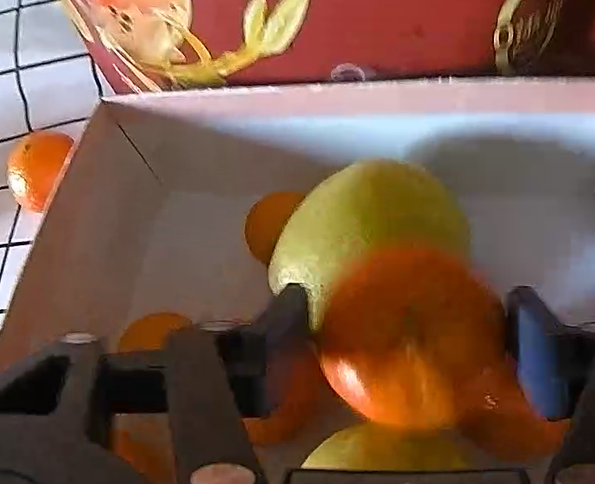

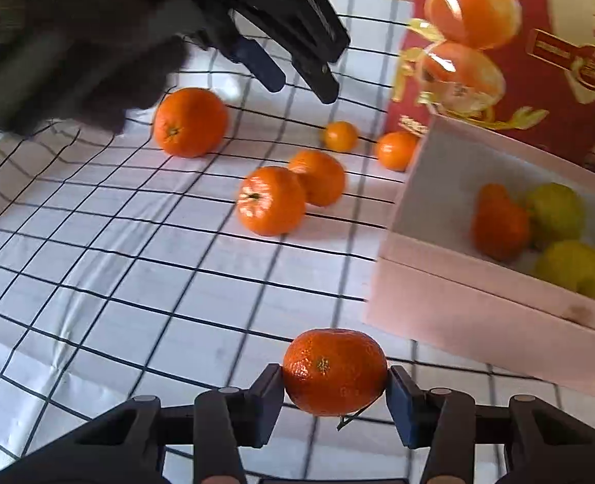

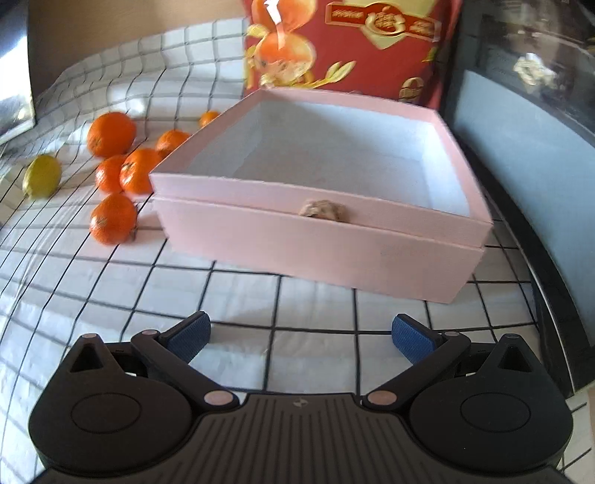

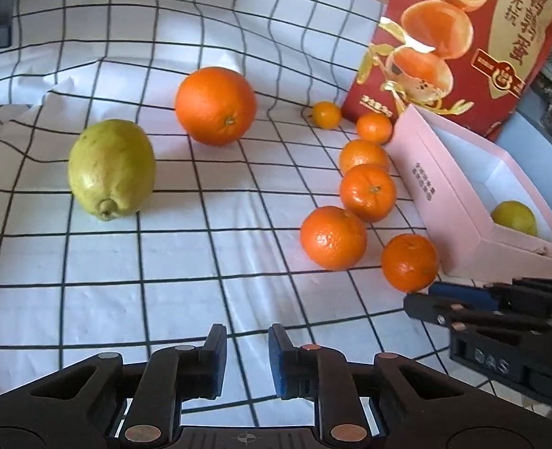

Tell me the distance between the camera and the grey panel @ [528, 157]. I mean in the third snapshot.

Maybe 15.8 cm.

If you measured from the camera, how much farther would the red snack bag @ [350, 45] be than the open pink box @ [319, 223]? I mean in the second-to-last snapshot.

Approximately 8.7 cm.

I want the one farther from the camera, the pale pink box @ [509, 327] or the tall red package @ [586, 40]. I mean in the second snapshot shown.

The tall red package is further away.

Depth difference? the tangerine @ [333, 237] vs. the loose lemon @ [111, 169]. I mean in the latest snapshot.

Around 3.9 cm deeper.

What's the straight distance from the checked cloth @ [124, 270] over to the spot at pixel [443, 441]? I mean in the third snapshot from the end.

I'd say 23.0 cm.

